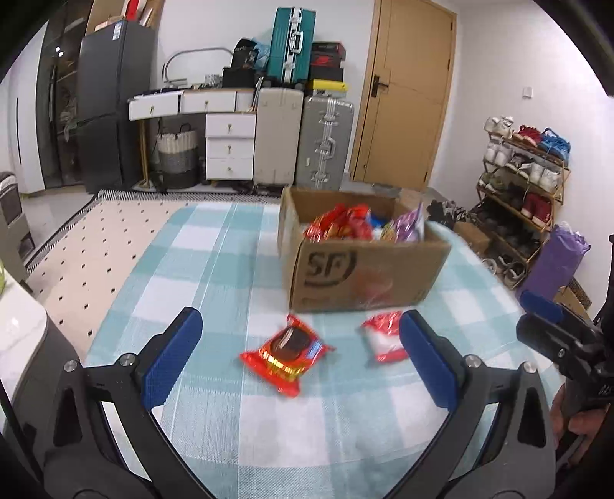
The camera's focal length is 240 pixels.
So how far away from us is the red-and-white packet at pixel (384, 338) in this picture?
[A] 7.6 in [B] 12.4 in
[B] 12.4 in
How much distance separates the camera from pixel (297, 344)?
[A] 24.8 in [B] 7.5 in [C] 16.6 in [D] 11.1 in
[D] 11.1 in
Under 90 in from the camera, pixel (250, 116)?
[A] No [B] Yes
[B] Yes
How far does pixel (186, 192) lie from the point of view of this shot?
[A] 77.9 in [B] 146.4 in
[A] 77.9 in
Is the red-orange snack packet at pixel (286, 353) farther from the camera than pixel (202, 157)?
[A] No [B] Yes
[A] No
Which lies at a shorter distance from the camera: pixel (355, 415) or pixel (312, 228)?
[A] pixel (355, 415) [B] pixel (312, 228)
[A] pixel (355, 415)
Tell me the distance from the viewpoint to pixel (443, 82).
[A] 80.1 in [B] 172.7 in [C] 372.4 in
[A] 80.1 in
